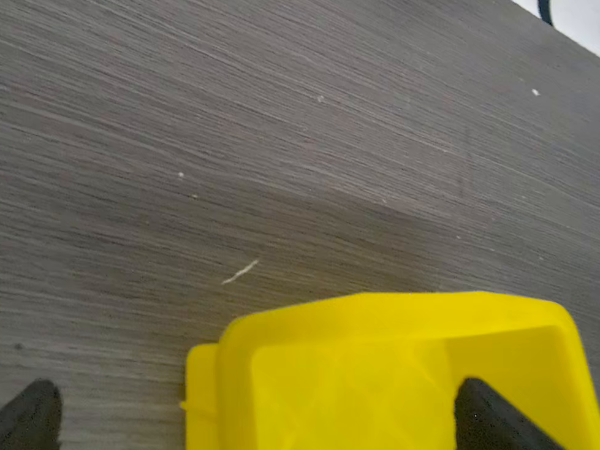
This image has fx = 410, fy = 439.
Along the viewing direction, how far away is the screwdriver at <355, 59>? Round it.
I don't see the screwdriver anywhere in the frame.
Where in the image do you see the bin, and how far from the camera (in centimetres)?
<349, 430>, 23 centimetres
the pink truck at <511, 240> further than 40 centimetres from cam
I don't see the pink truck anywhere in the frame.
